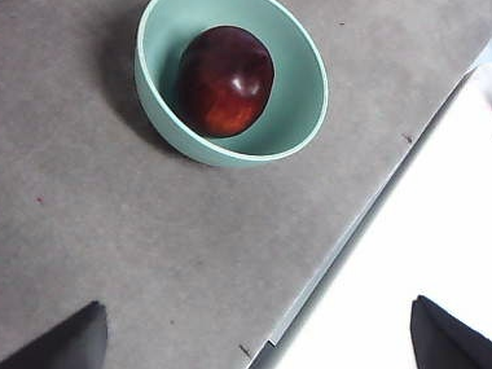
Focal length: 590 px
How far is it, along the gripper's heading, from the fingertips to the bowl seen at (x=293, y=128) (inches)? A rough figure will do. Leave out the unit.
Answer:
10
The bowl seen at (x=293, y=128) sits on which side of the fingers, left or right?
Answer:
right
